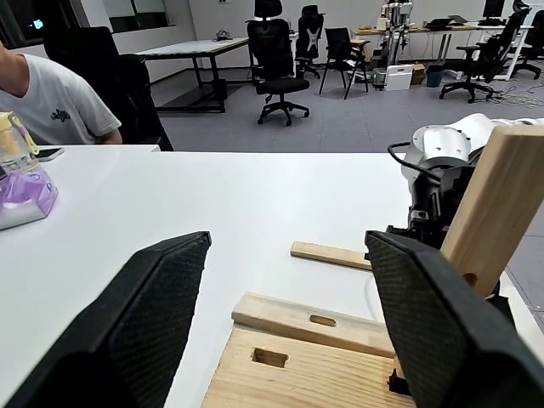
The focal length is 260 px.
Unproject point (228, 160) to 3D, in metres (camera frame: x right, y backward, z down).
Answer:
(-0.140, -0.689, -0.162)

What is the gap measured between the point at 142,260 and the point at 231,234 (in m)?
0.40

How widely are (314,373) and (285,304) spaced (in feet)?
0.29

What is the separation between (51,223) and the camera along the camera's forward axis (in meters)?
0.52

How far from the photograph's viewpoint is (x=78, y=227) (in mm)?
505

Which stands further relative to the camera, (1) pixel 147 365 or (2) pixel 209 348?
(2) pixel 209 348

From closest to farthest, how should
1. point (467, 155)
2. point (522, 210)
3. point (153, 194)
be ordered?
point (522, 210), point (467, 155), point (153, 194)

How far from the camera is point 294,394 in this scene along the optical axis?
24.1 centimetres

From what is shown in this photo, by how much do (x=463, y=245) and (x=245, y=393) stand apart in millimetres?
224

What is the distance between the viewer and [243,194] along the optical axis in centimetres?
55.9

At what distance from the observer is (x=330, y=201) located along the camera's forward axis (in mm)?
518

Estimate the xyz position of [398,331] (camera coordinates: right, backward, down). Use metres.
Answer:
(0.034, -0.074, 0.032)

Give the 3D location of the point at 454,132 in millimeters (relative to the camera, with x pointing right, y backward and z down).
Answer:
(182, -271, -93)

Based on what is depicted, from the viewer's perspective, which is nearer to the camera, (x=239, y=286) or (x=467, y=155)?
(x=467, y=155)

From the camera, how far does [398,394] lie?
23.6cm

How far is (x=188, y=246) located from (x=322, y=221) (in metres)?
0.40

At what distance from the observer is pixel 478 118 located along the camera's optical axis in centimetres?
29.1

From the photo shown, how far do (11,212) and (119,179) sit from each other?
20.8 cm

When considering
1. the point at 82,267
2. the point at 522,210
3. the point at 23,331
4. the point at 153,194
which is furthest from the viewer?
the point at 153,194

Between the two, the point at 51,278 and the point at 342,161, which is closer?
the point at 51,278

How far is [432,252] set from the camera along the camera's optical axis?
69 mm

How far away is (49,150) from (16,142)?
17.8cm

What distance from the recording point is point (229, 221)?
48.8 cm
